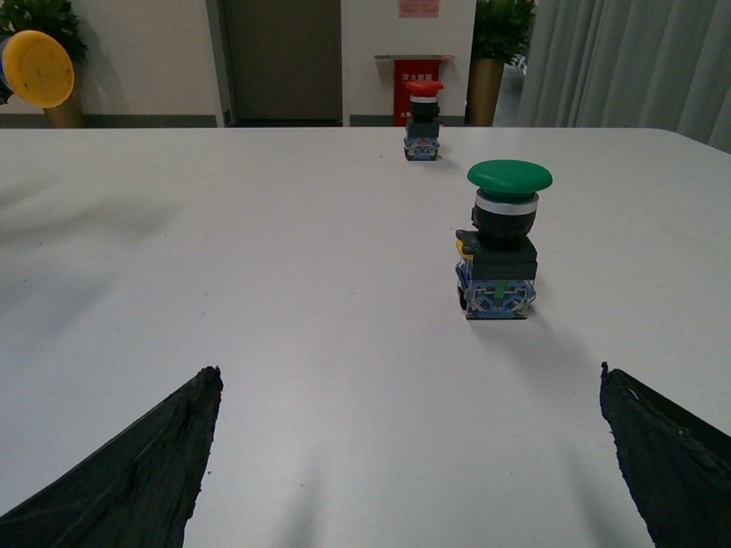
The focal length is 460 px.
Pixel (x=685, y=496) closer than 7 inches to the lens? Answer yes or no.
Yes.

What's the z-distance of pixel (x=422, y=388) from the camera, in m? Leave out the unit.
0.205

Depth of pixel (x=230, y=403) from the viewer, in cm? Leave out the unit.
19.9

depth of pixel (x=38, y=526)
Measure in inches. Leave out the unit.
2.3

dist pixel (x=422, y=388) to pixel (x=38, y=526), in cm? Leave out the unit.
16.3

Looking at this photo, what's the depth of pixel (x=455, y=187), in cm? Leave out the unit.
42.2

